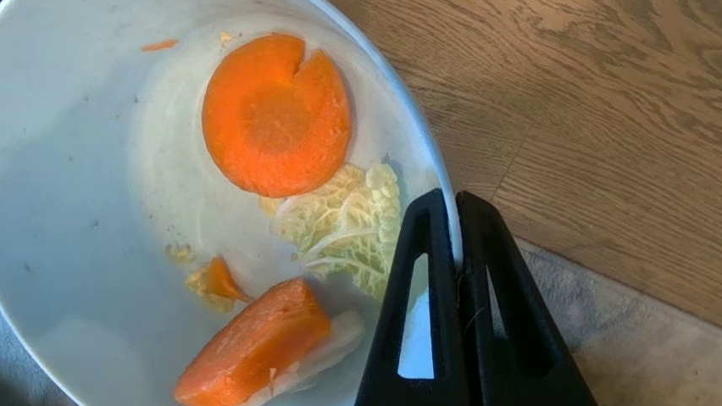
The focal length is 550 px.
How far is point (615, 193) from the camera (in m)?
0.656
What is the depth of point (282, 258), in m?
0.154
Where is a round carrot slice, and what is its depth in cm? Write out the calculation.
Position in the image: (276, 114)
Edge pixels: (277, 32), (277, 197)
Size in the image = 197 - 32 = 165 px
True size ≈ 4.1 cm
Depth = focal length · true size / size in the image = 550 · 4.1 / 165 = 13.7 cm
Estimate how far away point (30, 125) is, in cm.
12.7
